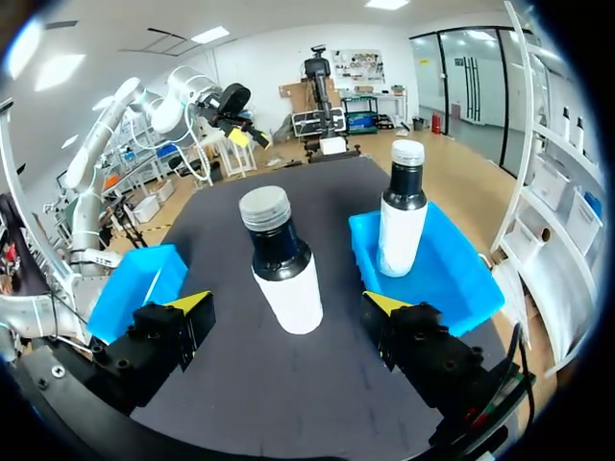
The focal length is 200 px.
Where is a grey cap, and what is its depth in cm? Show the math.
Pixel: (265, 206)
Endpoints: (241, 216), (289, 200)
Apparent size = sqrt((289 - 241)**2 + (216 - 200)**2) = 51 px
Real size ~ 3.9 cm
Distance from the camera = focal length * real size / apparent size = 200 * 3.9 / 51 = 15.3 cm
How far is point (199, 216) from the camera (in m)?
0.558
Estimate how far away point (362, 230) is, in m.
0.328
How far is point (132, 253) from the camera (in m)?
0.357
